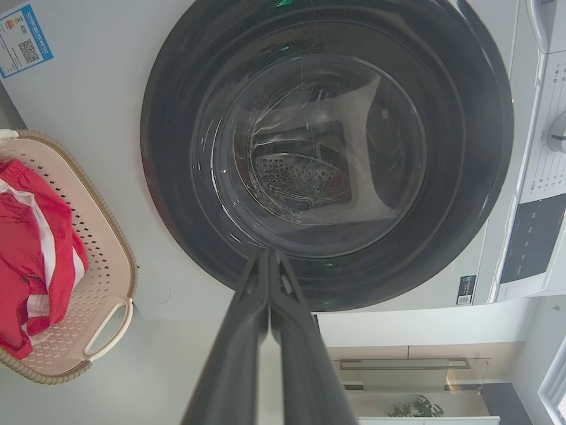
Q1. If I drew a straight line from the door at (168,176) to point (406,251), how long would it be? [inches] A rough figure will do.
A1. 13

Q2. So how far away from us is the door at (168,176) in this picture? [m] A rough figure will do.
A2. 0.37

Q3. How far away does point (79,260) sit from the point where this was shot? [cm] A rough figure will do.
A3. 39

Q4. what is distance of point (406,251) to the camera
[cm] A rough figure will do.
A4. 40

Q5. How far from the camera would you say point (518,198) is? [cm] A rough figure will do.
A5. 38

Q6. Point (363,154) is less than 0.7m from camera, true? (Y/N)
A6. Y

